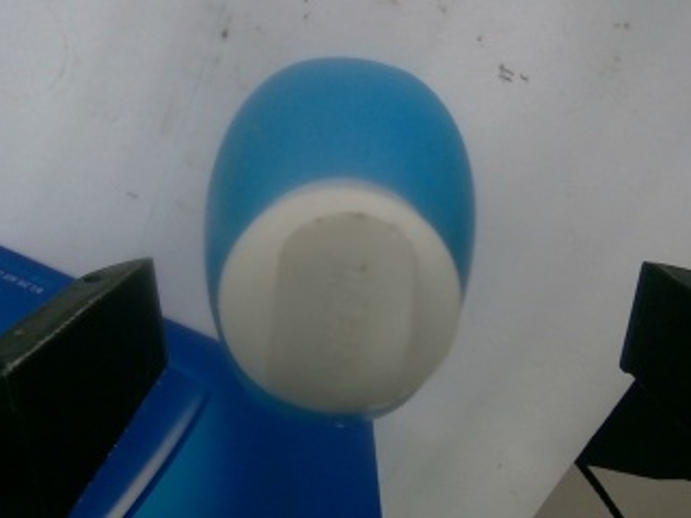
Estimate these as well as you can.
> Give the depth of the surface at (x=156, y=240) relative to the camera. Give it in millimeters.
251
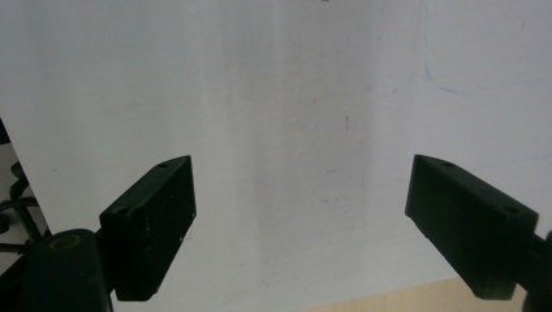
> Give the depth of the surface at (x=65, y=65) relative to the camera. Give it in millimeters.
181
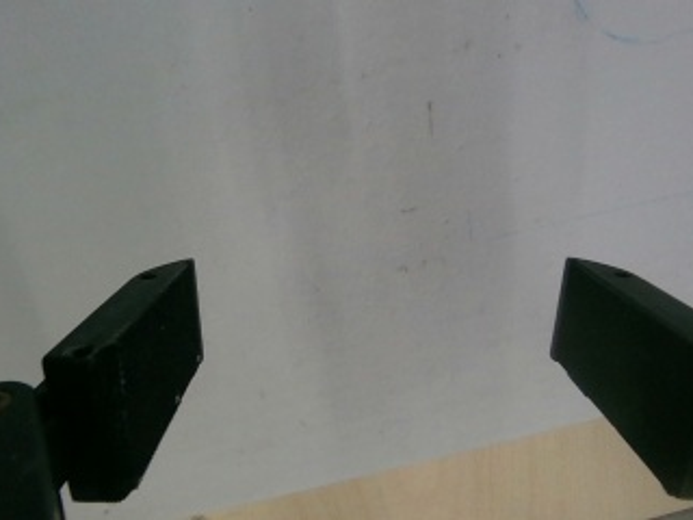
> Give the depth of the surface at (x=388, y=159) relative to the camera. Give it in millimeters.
199
